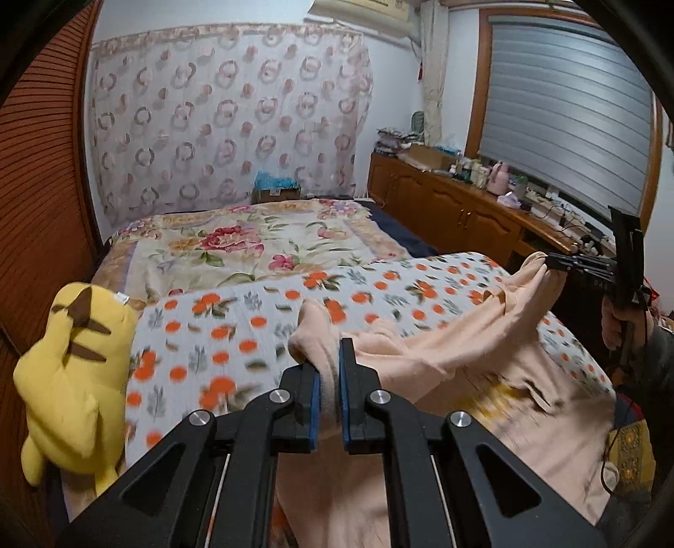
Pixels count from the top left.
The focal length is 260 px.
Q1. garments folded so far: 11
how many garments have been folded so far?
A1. 11 garments

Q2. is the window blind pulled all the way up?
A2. No, the blind is down over the window.

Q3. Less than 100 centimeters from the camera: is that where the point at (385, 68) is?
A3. no

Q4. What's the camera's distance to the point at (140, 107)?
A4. 114.8 centimeters

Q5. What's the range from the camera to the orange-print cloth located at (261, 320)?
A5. 31.3 centimeters

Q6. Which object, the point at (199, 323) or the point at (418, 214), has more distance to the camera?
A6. the point at (418, 214)

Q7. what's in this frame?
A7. A bedroom seen from a gripper camera, with black jaws holding a peach garment over a bed, a second gripper in someone's hand at the right, a yellow plush toy on the left and wooden cabinets under a window.

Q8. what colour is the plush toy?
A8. It's yellow with brown markings.

